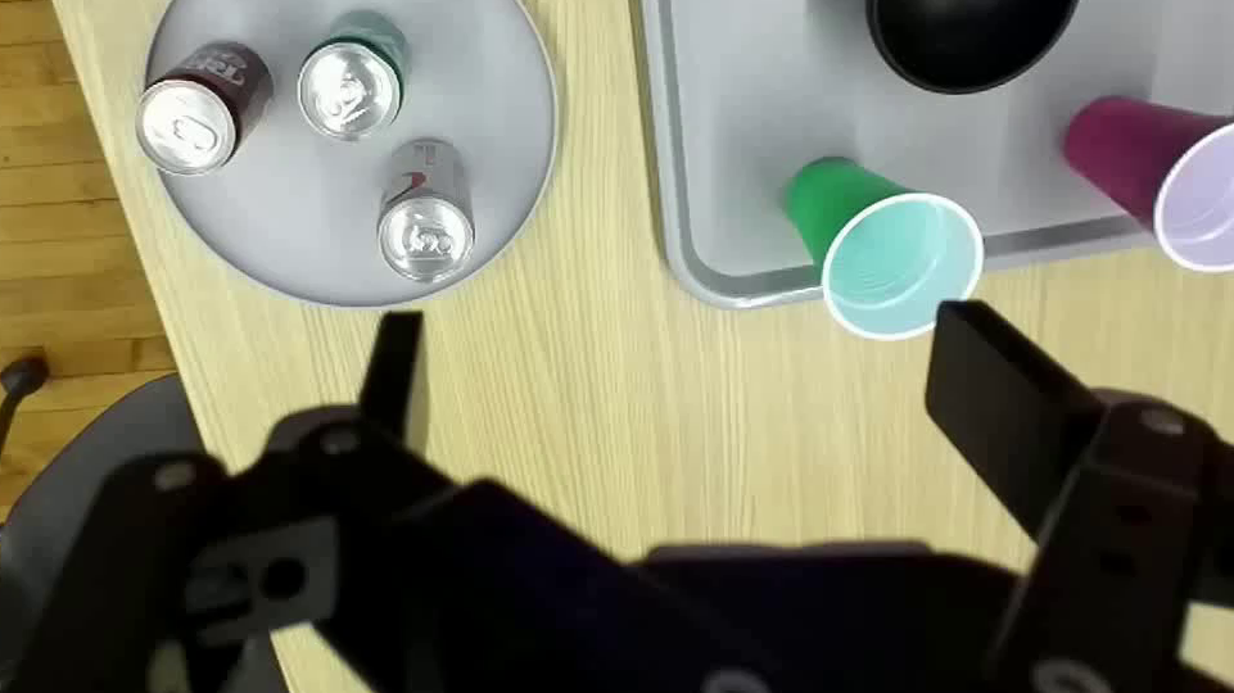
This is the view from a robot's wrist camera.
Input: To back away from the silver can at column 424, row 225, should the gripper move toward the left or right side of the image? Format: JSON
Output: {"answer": "right"}
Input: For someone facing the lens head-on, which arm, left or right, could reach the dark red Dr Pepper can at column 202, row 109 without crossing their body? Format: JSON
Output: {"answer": "right"}
